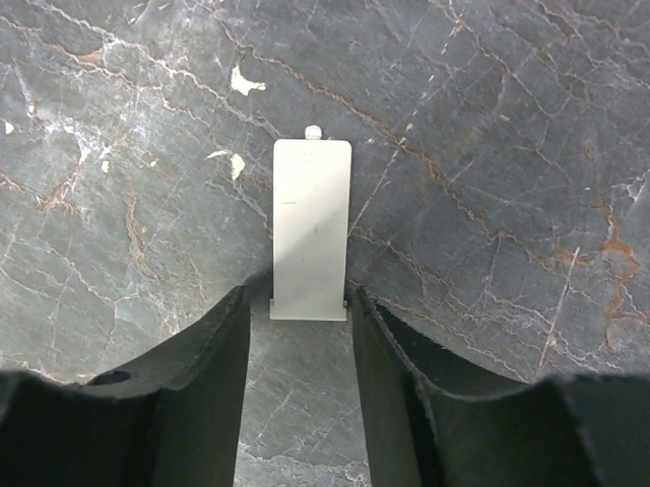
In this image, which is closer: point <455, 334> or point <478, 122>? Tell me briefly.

From the camera's viewpoint, the closer of point <455, 334> and point <478, 122> is point <478, 122>.

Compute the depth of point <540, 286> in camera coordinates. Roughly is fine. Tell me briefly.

Relative to the camera, point <540, 286> sits at a depth of 15cm.

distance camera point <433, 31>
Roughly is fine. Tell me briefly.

In this image, the depth of point <433, 31> is roughly 13cm.

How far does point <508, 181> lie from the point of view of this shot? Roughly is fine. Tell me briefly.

The camera sees point <508, 181> at a depth of 14cm.

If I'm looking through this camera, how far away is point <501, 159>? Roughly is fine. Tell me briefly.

Point <501, 159> has a depth from the camera of 14cm.

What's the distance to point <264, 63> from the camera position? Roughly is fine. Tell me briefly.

Point <264, 63> sits 13cm from the camera.

